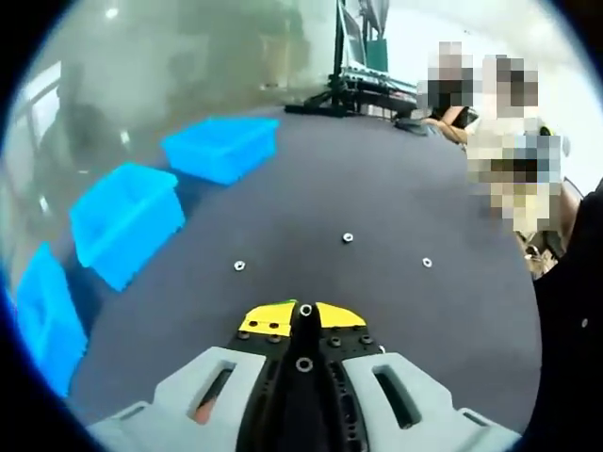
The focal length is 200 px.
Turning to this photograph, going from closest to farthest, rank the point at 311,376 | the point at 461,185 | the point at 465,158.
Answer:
the point at 311,376 < the point at 461,185 < the point at 465,158

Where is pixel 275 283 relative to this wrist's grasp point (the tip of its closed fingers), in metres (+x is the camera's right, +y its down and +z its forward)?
(-0.021, -0.003, 0.013)

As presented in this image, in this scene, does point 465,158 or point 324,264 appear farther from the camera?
point 465,158

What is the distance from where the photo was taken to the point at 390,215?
0.650ft

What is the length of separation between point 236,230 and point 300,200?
0.074m

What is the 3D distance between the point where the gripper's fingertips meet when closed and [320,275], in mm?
25

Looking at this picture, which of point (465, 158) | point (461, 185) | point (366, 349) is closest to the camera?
point (366, 349)

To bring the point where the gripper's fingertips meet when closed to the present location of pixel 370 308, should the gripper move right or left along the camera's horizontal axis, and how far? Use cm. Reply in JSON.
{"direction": "right", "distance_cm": 4.6}

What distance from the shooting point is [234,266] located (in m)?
0.145

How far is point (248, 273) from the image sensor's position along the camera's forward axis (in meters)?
0.142

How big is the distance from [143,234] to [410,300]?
0.227m

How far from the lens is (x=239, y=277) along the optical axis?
0.457 ft

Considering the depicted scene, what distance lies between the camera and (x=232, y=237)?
0.169 metres

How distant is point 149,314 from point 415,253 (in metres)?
0.229

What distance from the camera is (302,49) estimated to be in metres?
0.657

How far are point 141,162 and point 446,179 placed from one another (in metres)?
0.603

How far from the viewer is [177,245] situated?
0.158 meters

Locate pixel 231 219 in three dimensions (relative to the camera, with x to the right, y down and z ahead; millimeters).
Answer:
(-75, 1, 186)

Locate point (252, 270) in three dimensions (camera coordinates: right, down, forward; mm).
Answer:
(-42, 40, 145)

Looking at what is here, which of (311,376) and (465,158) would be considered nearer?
(311,376)

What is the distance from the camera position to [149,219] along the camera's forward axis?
0.444 feet

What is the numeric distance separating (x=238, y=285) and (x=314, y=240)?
0.238 ft

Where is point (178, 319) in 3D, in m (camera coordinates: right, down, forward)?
(-0.092, 0.072, 0.107)

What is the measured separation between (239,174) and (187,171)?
0.096 m

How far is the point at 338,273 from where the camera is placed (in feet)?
0.477

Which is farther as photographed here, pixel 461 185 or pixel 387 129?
pixel 387 129

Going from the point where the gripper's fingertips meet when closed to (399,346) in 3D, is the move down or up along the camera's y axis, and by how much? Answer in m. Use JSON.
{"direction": "down", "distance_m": 0.032}
